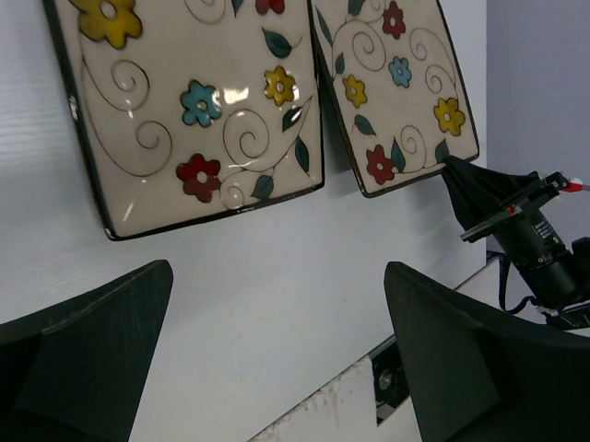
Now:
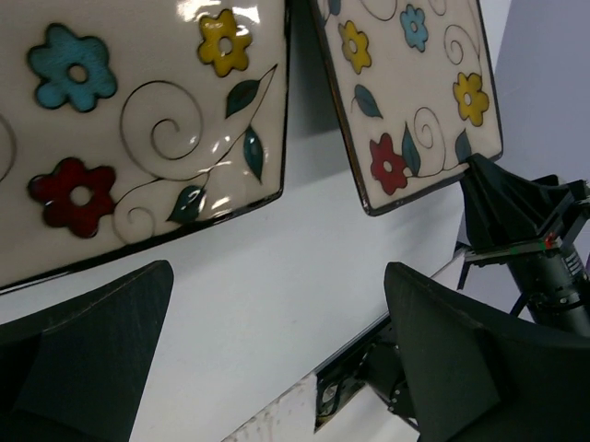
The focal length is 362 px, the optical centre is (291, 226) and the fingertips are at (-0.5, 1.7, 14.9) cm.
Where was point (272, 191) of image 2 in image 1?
[316, 182]
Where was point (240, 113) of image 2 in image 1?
[291, 128]
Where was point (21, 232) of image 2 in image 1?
[173, 196]
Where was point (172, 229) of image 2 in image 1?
[254, 202]
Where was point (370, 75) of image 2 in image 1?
[366, 107]
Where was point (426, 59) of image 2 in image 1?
[410, 92]
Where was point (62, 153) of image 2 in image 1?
[193, 150]
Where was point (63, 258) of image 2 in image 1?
[194, 213]
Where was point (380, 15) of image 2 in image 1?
[373, 67]
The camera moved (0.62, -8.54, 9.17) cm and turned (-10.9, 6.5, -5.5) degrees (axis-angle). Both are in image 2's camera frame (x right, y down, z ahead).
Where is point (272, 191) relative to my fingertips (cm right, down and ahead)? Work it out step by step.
In image 1: (316, 182)
Lens distortion: small
Without the rotation = (316, 182) rotated by (10.9, -6.5, 5.5) degrees = (283, 111)
Shift in y = 111 - 191 = -80 px
Pixels from centre = 111 - 226 = -115 px
Depth = (focal length × move down - pixels from centre × move ahead) / shift = (362 × (-8.54) - (-115) × 9.17) / (-80) = (-3091.48 - (-1054.55)) / (-80) = -2036.93 / (-80) = 25.5 cm
Right of the camera = (x - centre x) × depth / focal length = (272 - 291) × 25.5 / 362 = -1.3 cm
Down from the camera = (y - centre y) × depth / focal length = (191 - 226) × 25.5 / 362 = -2.5 cm
From the fingertips = (right, down, depth) - fingertips = (-1.3, -2.5, 25.5) - (-0.5, 1.7, 14.9) = (-0.8, -4.2, 10.6) cm
Would closing now pinch that exact spot? no
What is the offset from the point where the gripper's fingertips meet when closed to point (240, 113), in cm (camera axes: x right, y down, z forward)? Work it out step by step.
In image 1: (291, 128)
Lens distortion: small
Without the rotation = (291, 128) rotated by (10.9, -6.5, 5.5) degrees = (262, 47)
Shift in y = 47 - 113 = -66 px
Pixels from centre = 47 - 226 = -179 px
Depth = (focal length × move down - pixels from centre × move ahead) / shift = (362 × (-8.54) - (-179) × 9.17) / (-66) = (-3091.48 - (-1641.43)) / (-66) = -1450.05 / (-66) = 22.0 cm
Right of the camera = (x - centre x) × depth / focal length = (240 - 291) × 22.0 / 362 = -3.1 cm
Down from the camera = (y - centre y) × depth / focal length = (113 - 226) × 22.0 / 362 = -6.9 cm
From the fingertips = (right, down, depth) - fingertips = (-3.1, -6.9, 22.0) - (-0.5, 1.7, 14.9) = (-2.6, -8.6, 7.1) cm
Would closing now pinch that exact spot? no
